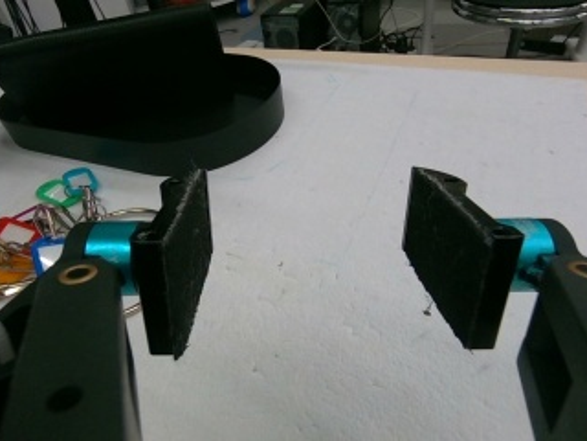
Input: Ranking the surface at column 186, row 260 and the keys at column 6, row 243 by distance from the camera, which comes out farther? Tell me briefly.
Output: Probably the keys at column 6, row 243.
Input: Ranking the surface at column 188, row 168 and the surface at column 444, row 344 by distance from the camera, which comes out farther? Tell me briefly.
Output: Probably the surface at column 188, row 168.
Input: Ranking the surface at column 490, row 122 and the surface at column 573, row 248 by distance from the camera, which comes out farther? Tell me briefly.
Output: Probably the surface at column 490, row 122.
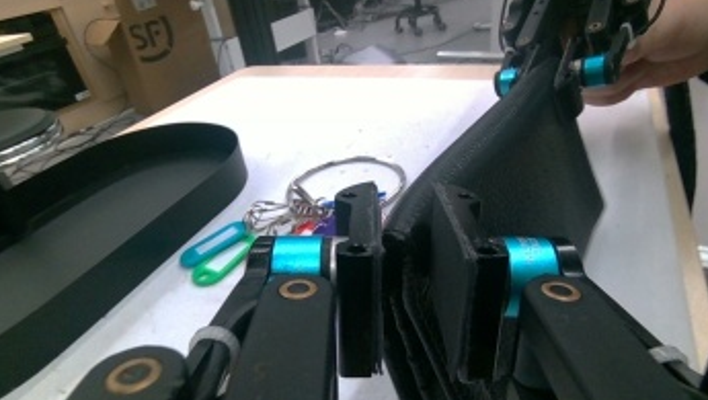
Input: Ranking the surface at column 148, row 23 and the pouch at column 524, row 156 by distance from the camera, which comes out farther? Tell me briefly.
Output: Probably the surface at column 148, row 23.
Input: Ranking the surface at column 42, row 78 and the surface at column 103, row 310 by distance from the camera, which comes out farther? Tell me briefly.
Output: Probably the surface at column 42, row 78.
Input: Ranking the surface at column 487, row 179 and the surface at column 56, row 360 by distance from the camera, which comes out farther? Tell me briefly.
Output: Probably the surface at column 56, row 360.
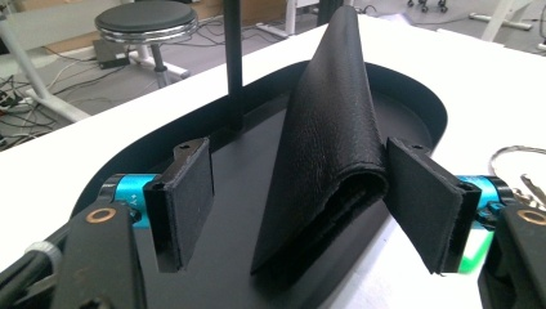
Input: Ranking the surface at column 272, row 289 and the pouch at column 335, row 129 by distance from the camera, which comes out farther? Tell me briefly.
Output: Probably the surface at column 272, row 289.
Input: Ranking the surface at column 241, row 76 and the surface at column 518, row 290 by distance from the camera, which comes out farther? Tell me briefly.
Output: Probably the surface at column 241, row 76.
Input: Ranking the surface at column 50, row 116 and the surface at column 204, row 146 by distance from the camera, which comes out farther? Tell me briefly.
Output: Probably the surface at column 50, row 116.
